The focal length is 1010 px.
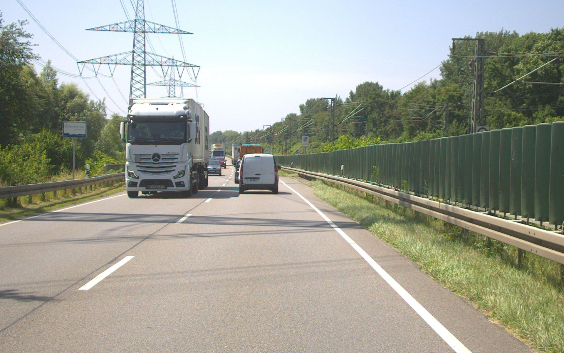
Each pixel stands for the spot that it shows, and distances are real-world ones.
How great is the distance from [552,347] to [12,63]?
71.2m

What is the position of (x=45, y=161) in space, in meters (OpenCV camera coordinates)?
(-13.74, -0.65, 58.91)

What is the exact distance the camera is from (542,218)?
1243cm

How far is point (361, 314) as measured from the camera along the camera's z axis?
1009 cm

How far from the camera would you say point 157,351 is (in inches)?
315

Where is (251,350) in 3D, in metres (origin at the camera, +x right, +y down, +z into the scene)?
(-0.23, 1.41, 8.09)

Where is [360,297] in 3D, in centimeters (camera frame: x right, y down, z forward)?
(90, 137, 1116)

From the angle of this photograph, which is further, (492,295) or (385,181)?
(385,181)

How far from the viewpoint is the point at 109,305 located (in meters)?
10.3

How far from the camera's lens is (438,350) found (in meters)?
8.16

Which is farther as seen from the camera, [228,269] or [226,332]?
[228,269]

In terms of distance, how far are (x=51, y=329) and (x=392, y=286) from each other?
471 centimetres

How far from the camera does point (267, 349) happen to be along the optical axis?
808 centimetres

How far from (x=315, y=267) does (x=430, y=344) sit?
5929 mm

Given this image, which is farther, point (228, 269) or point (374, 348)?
point (228, 269)

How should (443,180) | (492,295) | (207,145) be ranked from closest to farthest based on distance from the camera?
(492,295), (443,180), (207,145)

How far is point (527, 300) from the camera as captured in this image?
10.2 metres

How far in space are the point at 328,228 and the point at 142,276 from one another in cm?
972

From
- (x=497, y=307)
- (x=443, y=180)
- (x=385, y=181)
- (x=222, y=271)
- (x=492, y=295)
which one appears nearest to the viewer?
(x=497, y=307)

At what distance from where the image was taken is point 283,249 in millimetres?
16961

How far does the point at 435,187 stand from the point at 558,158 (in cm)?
941

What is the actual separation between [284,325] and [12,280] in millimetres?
4822

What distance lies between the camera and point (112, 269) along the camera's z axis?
13.7 m
